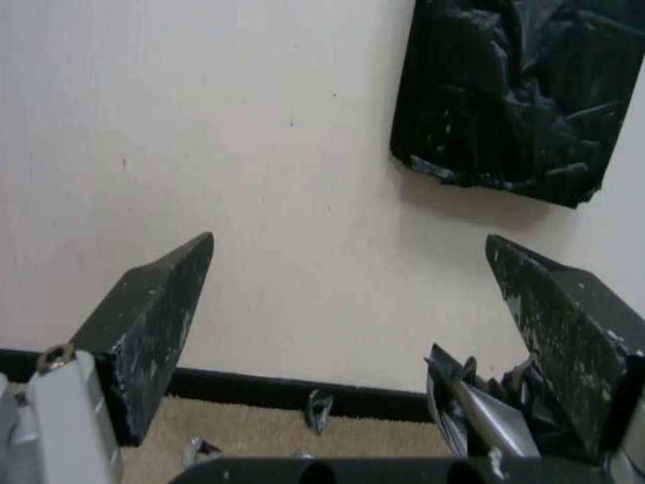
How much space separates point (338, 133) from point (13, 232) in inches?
22.13

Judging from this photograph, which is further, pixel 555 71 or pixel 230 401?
pixel 230 401

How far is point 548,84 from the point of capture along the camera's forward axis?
1.432ft

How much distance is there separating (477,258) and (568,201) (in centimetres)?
15.0

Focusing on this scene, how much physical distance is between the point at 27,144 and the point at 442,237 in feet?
2.221

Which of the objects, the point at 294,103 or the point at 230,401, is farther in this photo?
the point at 230,401

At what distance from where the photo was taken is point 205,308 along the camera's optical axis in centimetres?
60.6

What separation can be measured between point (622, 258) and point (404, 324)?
0.392 m

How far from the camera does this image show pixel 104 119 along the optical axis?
1.638 feet

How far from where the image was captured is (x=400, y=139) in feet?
1.610

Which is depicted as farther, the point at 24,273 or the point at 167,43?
the point at 24,273

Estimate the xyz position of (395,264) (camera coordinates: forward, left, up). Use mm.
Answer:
(586, -129, -30)

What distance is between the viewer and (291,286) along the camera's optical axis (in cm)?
59.6

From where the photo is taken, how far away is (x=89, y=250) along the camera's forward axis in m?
0.567

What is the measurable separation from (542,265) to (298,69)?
0.443 meters

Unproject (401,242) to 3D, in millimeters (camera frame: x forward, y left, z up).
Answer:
(572, -137, -1)

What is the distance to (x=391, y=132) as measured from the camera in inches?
19.88

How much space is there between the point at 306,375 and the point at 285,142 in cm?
35.0

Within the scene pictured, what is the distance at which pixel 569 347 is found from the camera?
81 millimetres

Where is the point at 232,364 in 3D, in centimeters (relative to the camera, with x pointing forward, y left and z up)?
(65.0, 17.8, -18.2)

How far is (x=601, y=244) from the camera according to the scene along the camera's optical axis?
572mm
